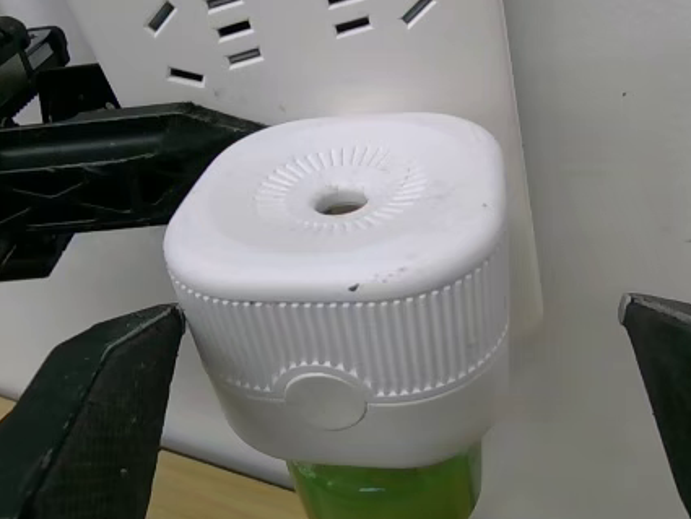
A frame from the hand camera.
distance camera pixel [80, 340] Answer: About 80 millimetres.
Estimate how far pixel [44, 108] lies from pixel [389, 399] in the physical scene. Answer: About 136 millimetres.
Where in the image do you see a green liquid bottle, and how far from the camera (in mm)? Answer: [386, 500], 115 millimetres
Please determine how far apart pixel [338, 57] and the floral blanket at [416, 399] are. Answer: No floral blanket in this image.
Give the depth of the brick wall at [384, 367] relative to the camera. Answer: No brick wall in this image.
